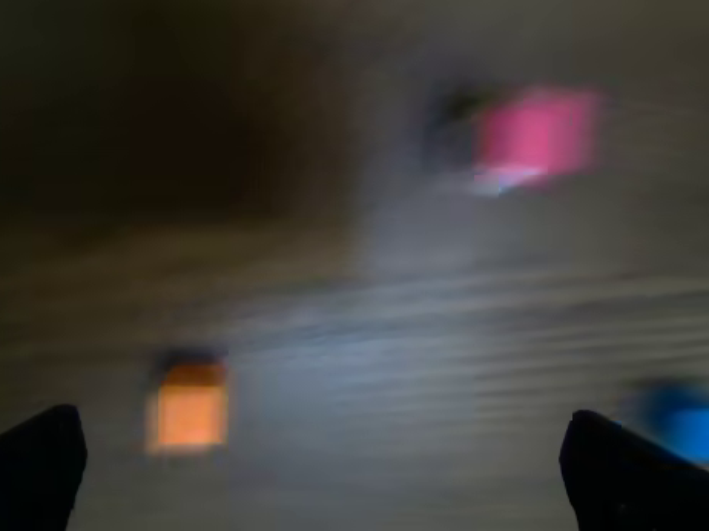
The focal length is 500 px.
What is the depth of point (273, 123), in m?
0.223
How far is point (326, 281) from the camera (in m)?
0.235
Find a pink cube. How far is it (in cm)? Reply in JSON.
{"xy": [537, 132], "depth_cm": 17.3}
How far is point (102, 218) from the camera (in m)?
0.218
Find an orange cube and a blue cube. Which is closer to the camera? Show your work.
Orange cube: pixel (191, 408), depth ≈ 20.7 cm
Blue cube: pixel (706, 428), depth ≈ 25.2 cm
Depths: 20.7 < 25.2
Closer to the camera: orange cube
